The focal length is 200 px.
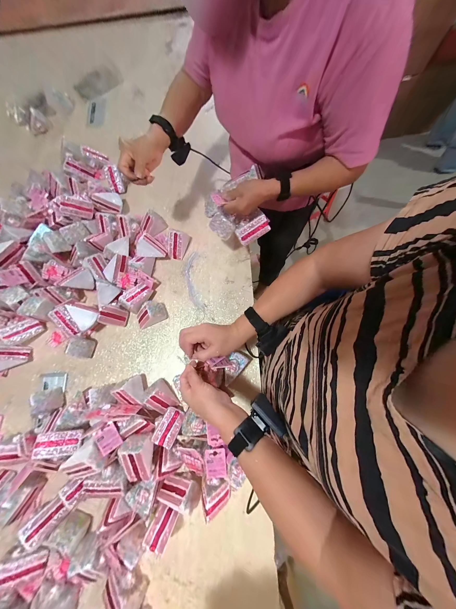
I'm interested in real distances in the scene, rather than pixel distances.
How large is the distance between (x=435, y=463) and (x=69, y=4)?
1995 millimetres

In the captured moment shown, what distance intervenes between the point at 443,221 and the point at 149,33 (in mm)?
1341

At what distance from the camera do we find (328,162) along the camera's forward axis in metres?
0.43

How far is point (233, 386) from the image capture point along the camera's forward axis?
0.56 metres

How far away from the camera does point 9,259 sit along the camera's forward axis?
1.933 feet

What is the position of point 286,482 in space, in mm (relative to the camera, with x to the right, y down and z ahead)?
(81, 247, 282)

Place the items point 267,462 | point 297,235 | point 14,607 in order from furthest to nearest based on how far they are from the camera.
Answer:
1. point 297,235
2. point 14,607
3. point 267,462

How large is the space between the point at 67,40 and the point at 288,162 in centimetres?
107.8

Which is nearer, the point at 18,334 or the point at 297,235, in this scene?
the point at 18,334

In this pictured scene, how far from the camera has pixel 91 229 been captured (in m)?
0.66

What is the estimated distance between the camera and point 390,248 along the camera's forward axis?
212mm

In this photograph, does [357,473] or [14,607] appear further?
[14,607]

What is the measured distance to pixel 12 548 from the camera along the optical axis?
460 mm

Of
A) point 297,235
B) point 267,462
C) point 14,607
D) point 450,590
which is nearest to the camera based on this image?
point 450,590

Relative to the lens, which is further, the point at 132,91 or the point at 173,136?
the point at 132,91

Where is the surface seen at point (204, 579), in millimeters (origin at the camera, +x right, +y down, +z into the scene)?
(-52, 612, 453)

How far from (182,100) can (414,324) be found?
2.400 ft

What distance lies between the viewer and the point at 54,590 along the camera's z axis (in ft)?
1.41

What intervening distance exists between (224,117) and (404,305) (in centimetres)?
59.6

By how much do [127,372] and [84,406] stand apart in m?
0.12

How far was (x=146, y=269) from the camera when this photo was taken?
2.077 ft

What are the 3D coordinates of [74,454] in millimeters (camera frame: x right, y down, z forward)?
(-342, 334, 452)

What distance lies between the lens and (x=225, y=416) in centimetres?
33.5
